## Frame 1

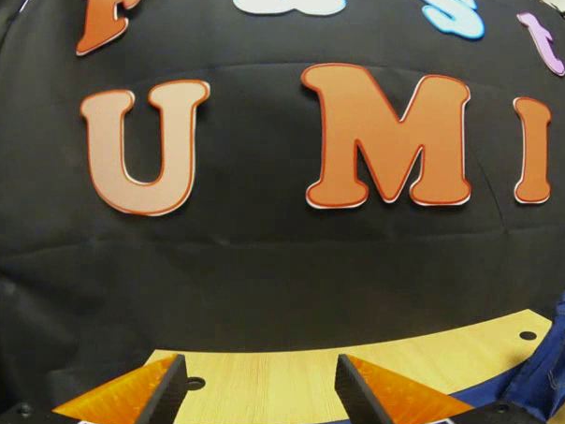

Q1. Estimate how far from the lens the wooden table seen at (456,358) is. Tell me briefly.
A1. Maybe 58.0 cm.

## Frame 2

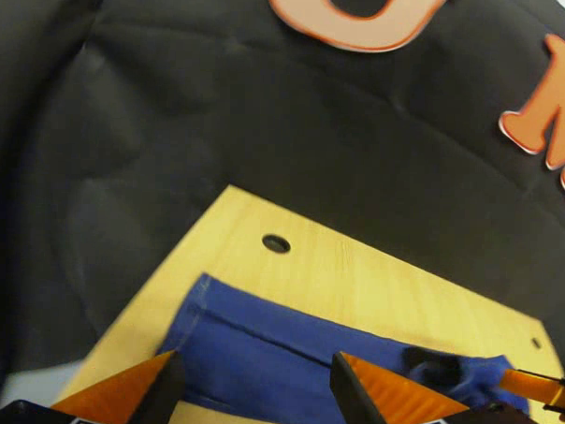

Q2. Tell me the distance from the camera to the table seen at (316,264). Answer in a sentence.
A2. It's roughly 54.0 cm from the lens.

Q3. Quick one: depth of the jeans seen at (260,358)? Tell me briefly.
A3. About 30.2 cm from the camera.

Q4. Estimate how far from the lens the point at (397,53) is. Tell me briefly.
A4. Roughly 41.2 cm from the viewpoint.

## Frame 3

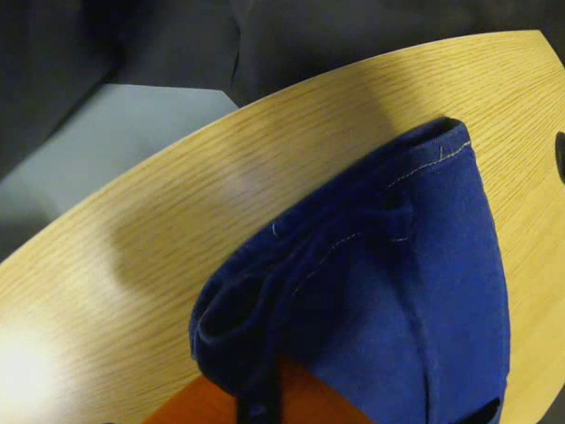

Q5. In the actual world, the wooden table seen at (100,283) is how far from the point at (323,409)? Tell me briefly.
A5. Somewhere around 11.1 cm.

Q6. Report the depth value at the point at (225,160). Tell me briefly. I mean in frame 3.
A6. About 11.6 cm from the camera.

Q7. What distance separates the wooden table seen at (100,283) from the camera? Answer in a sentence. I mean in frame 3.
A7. It's roughly 11.3 cm from the lens.

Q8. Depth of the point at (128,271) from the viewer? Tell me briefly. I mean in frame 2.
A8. About 68.1 cm.

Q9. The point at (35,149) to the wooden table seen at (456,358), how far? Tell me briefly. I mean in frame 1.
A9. Straight line: 116.8 cm.

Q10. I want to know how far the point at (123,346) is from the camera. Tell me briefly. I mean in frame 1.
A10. Somewhere near 62.0 cm.

